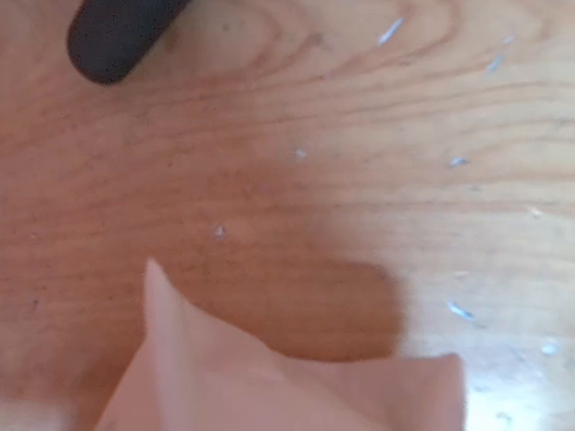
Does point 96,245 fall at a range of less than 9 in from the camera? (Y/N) Y.
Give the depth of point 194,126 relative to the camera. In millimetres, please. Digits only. 107
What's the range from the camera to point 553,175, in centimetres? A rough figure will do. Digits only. 12
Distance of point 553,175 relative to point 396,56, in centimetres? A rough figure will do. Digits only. 4
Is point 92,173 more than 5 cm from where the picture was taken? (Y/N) Y.
